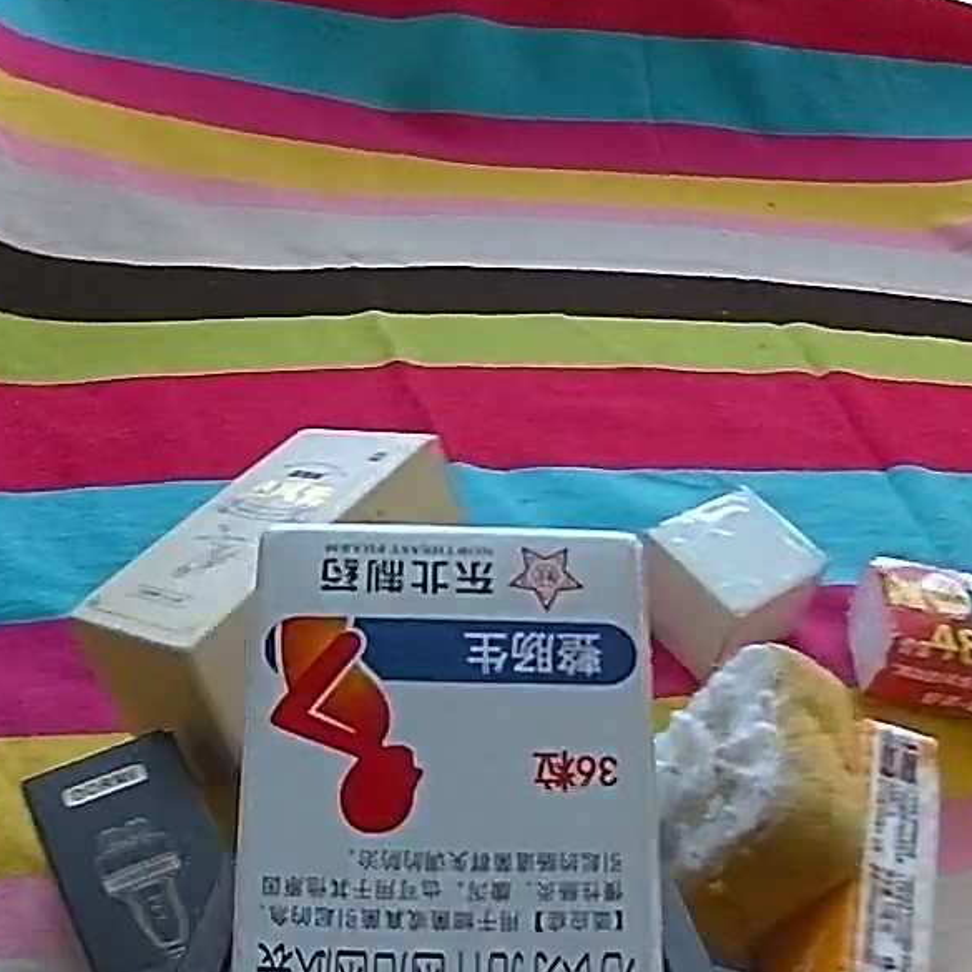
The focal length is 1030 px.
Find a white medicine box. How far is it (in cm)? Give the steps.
Location: (446, 851)
Edges: (234, 854), (660, 864)
Size in pixels = √((660 − 234)² + (864 − 854)²) = 426 px
True size ≈ 4.0 cm
Depth = focal length × true size / size in pixels = 1030 × 4.0 / 426 = 9.7 cm
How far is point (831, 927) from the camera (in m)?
0.20
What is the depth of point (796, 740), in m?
0.21
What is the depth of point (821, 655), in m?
0.31
